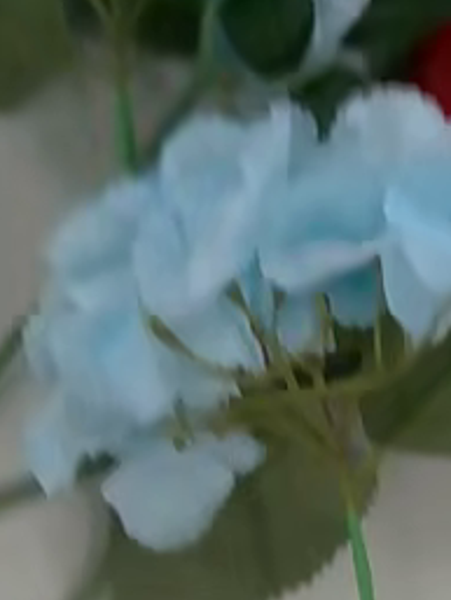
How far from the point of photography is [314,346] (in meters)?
0.252

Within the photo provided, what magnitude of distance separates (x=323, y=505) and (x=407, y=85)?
149 millimetres

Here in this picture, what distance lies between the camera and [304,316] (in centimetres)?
24.7

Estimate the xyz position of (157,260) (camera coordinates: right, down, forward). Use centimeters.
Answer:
(-1.6, -1.0, 22.9)

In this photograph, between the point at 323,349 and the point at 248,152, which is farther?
the point at 323,349

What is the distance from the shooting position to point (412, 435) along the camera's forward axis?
0.266 metres

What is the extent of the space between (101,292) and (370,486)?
0.128 m

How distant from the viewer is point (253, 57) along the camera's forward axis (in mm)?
307

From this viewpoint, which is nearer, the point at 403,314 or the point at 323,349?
the point at 403,314

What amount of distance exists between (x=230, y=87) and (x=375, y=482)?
0.147 metres

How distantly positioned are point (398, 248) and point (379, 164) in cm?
2.0

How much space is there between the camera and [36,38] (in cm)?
34.5

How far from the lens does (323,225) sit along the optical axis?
0.214 metres

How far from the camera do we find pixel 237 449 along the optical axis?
0.294m

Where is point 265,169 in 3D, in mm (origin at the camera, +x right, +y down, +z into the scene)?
(10, -31, 216)

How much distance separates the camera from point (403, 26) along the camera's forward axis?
12.15 inches

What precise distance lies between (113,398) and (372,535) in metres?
0.124

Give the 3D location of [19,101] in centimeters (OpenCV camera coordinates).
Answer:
(-7.7, -7.5, 35.6)

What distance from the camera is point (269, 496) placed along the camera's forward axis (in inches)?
12.80

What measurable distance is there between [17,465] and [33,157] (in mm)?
115
